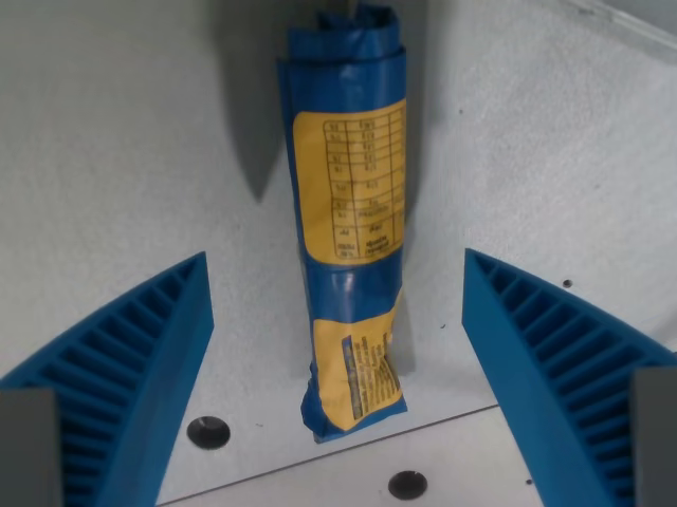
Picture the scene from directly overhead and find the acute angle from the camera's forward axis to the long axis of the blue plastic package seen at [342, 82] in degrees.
About 0 degrees.
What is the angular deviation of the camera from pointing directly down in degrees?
About 27 degrees.
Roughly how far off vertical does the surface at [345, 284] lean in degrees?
About 84 degrees.
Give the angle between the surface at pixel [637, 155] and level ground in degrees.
About 0 degrees.
